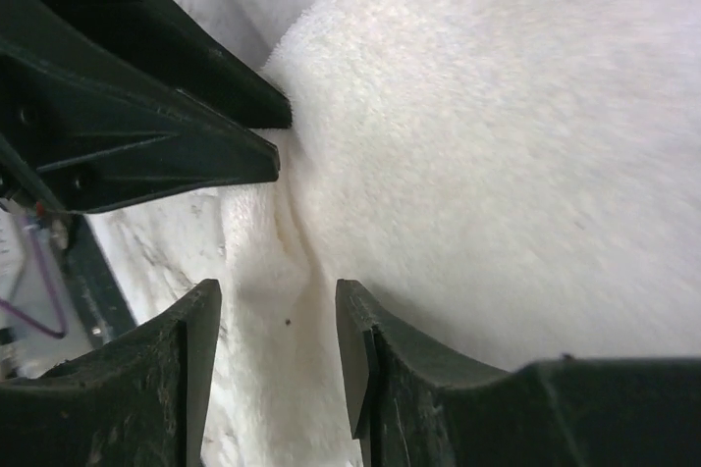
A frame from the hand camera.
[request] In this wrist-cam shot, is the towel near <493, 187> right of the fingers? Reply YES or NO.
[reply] YES
